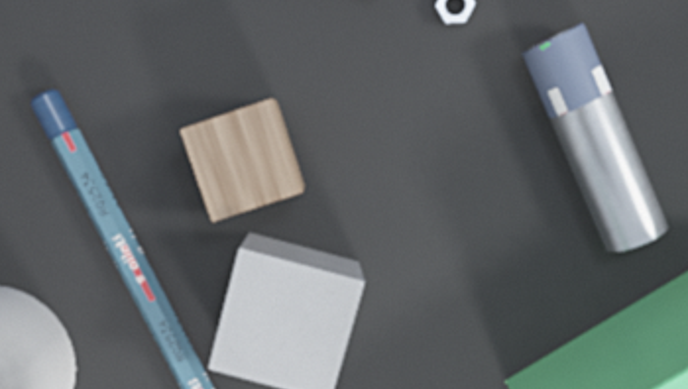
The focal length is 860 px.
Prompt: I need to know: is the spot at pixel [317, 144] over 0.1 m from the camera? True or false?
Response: true

